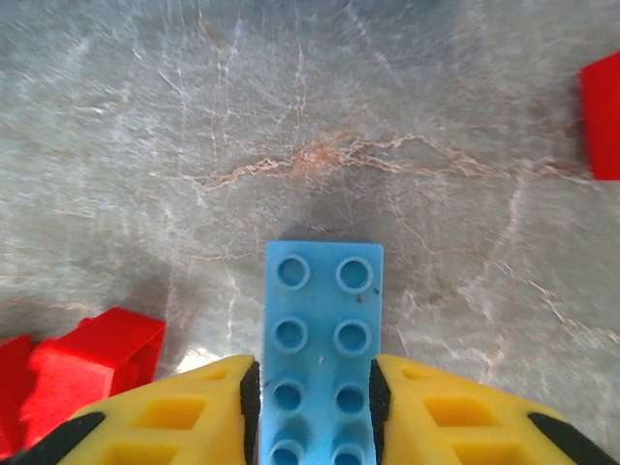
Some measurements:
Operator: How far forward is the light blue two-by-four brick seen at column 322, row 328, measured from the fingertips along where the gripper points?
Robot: approximately 16mm
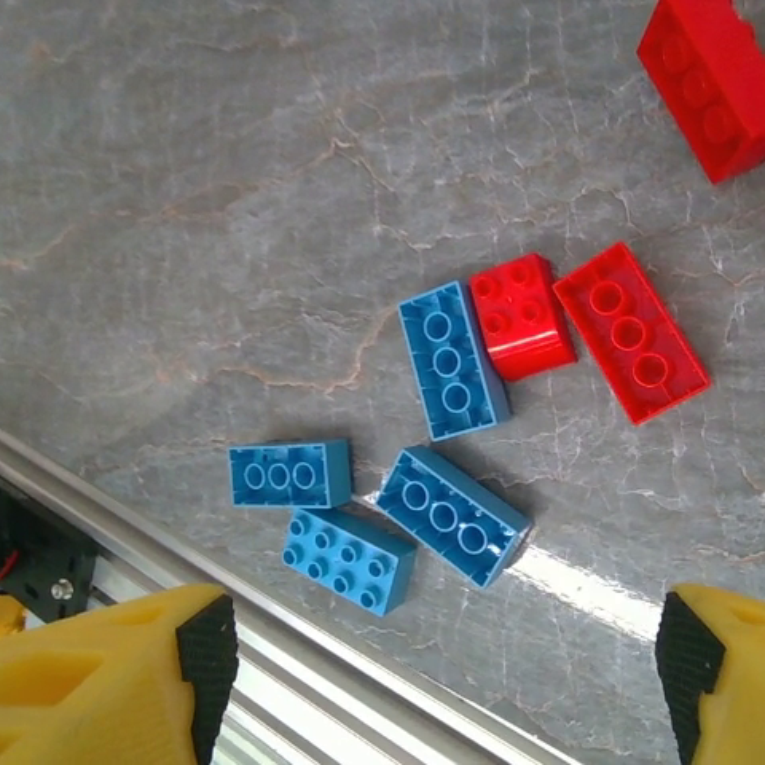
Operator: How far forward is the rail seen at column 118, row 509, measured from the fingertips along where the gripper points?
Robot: approximately 256mm
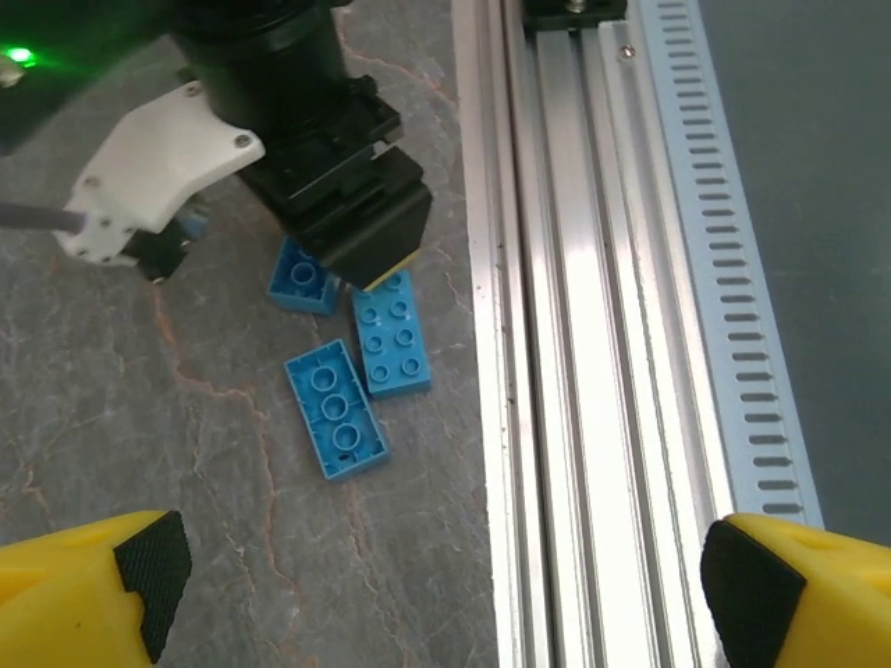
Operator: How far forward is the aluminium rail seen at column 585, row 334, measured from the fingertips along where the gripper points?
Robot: approximately 202mm
